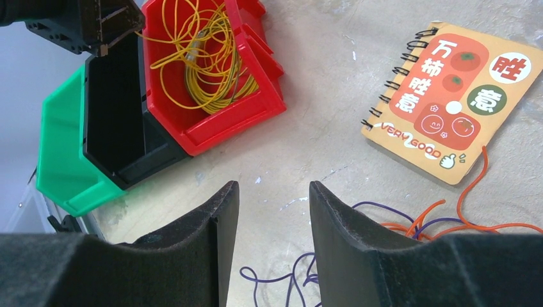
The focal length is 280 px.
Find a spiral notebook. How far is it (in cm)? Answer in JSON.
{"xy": [468, 73], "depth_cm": 19.6}
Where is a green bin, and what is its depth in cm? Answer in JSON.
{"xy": [72, 182], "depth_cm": 40.5}
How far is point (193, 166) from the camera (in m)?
0.339
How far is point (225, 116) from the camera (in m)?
0.268
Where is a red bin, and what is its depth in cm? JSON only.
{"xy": [198, 129], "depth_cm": 28.1}
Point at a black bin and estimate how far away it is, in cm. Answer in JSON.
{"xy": [130, 147], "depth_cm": 37.1}
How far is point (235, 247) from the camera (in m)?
0.284
